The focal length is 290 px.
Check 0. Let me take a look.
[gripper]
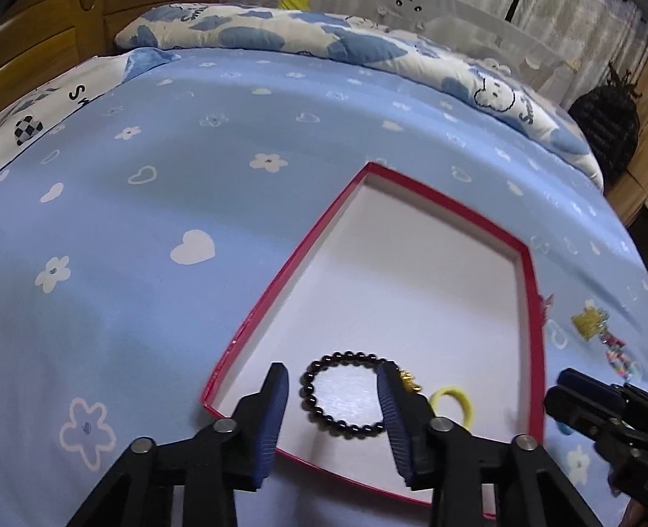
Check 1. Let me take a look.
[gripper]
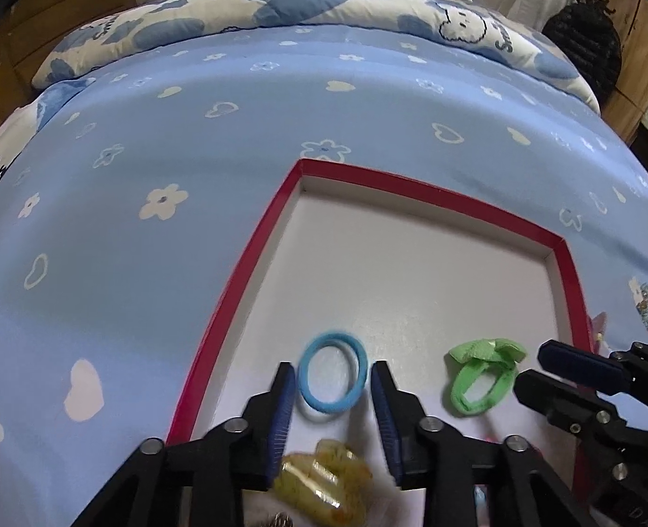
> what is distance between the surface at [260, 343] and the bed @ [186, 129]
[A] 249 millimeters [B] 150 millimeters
A
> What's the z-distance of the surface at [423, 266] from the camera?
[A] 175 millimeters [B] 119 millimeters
A
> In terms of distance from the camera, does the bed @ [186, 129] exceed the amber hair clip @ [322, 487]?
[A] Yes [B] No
A
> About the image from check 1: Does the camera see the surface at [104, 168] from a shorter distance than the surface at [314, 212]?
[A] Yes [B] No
B
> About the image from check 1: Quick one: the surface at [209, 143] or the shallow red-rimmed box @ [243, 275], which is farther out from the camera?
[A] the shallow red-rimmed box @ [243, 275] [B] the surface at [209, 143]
B
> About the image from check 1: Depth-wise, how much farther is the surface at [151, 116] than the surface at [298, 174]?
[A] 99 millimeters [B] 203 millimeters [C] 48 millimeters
A
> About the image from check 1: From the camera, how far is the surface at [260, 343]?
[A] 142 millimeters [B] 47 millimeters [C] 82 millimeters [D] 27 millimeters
A
